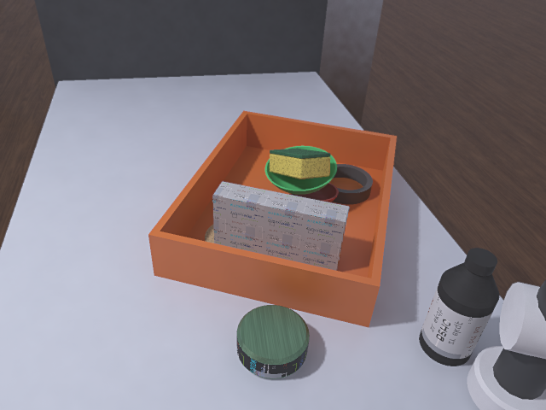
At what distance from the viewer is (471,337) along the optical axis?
521 mm

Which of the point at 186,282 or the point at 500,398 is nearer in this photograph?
the point at 500,398

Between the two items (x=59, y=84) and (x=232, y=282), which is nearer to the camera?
(x=232, y=282)

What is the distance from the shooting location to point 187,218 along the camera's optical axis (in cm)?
69.8

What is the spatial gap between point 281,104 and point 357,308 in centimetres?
66.9

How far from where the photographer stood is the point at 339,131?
0.87 m

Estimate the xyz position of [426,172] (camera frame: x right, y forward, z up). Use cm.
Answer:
(69.9, 209.5, 14.5)

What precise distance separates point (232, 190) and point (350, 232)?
21.0 centimetres

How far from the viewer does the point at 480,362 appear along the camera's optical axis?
517 mm

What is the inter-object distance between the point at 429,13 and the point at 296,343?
4686 mm

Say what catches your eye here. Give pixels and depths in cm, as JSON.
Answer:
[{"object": "sponge", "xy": [299, 163], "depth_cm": 69.3}, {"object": "bottle", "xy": [461, 309], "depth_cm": 49.9}]

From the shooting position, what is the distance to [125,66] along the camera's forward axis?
46.77 inches

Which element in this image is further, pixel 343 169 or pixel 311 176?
pixel 343 169

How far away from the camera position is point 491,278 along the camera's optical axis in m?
0.49

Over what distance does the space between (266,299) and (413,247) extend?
0.26 metres

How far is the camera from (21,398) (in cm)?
49.2

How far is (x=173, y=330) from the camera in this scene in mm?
572

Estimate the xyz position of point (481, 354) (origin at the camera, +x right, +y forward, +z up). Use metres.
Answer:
(0.238, 0.526, -0.171)
